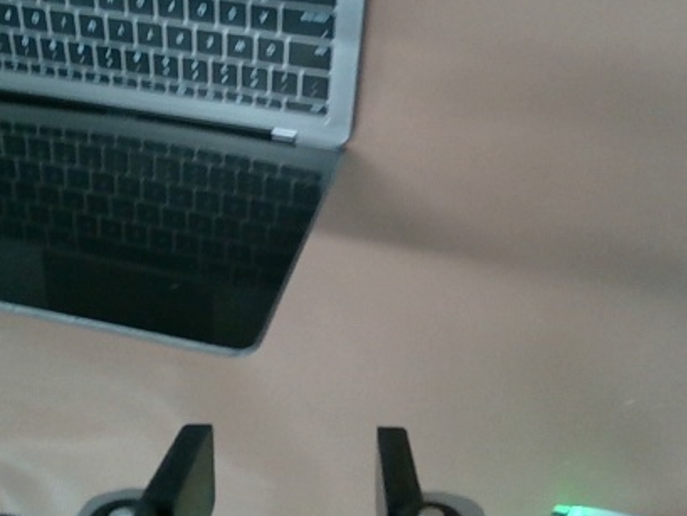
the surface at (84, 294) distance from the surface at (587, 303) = 13.0 inches
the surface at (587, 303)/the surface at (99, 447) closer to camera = the surface at (587, 303)
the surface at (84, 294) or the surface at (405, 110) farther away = the surface at (405, 110)
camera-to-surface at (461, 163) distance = 16.1 inches
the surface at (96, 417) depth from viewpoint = 23.2 inches
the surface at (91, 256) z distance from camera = 11.1 inches
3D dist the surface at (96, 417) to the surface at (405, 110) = 15.7 inches
